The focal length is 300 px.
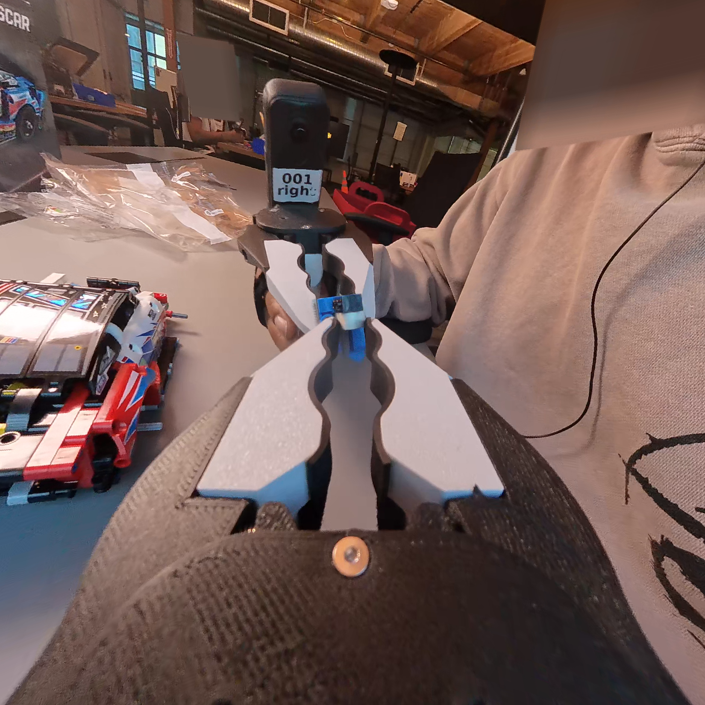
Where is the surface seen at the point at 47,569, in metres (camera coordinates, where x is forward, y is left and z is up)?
(0.140, 0.139, -0.099)

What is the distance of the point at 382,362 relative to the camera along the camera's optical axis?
0.338ft

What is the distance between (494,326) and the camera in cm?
29.7

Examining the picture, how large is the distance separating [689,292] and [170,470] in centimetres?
27.1

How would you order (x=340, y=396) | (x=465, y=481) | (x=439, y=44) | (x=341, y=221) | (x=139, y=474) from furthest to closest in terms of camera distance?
(x=439, y=44) > (x=340, y=396) > (x=341, y=221) > (x=139, y=474) > (x=465, y=481)

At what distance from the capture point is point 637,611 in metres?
0.171

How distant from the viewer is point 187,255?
479 millimetres

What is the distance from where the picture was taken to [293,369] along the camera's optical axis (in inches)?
3.91

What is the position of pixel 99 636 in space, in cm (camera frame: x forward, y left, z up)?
(4.5, 3.7, -4.2)

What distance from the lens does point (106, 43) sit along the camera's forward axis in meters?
3.874

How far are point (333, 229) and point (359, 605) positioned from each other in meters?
0.236

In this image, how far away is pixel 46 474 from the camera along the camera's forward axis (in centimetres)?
13.2

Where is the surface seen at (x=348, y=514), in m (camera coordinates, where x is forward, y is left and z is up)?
(0.198, 0.003, -0.105)

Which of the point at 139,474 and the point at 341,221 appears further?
the point at 341,221

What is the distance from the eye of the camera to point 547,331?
251 millimetres

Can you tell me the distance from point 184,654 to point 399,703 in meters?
0.028

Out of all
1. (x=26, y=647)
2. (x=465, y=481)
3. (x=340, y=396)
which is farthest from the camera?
(x=340, y=396)

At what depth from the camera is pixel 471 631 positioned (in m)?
0.043

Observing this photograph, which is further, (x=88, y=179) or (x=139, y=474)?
(x=88, y=179)

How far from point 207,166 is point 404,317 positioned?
1215 mm

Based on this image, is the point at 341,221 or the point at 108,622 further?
the point at 341,221

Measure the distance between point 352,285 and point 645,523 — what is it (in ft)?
0.726

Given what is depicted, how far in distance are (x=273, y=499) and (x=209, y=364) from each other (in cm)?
24.9
